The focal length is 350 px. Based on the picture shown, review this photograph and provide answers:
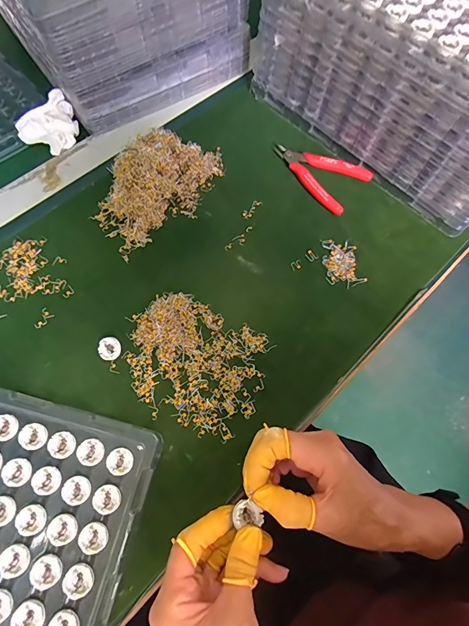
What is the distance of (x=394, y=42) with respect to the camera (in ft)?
1.215

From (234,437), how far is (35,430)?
185mm

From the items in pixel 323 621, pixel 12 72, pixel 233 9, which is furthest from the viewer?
pixel 12 72

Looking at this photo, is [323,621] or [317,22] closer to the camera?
[323,621]

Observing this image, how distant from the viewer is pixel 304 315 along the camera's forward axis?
39.1 centimetres

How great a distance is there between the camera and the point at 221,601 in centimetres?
22.0

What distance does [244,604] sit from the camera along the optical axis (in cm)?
21.5

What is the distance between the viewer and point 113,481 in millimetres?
307

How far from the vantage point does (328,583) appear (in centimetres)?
36.5

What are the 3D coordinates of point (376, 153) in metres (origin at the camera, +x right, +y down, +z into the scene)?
(0.174, -0.194, 0.449)

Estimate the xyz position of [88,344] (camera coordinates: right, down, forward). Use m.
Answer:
(-0.151, 0.033, 0.360)

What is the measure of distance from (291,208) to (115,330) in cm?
25.9

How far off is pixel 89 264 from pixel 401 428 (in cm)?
99.3

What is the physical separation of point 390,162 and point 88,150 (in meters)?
0.380

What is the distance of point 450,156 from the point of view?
38.7cm

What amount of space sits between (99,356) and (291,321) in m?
0.204

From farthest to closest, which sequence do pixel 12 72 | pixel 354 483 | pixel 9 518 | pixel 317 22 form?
pixel 12 72 → pixel 317 22 → pixel 9 518 → pixel 354 483

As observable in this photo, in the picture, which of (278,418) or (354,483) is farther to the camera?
(278,418)

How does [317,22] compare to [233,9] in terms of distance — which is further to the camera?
[233,9]

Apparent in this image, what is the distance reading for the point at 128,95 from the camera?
0.461 meters

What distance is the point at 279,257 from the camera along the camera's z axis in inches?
16.47

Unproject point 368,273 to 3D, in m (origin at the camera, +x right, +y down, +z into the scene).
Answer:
(0.154, -0.045, 0.418)

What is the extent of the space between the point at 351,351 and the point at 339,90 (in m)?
0.307
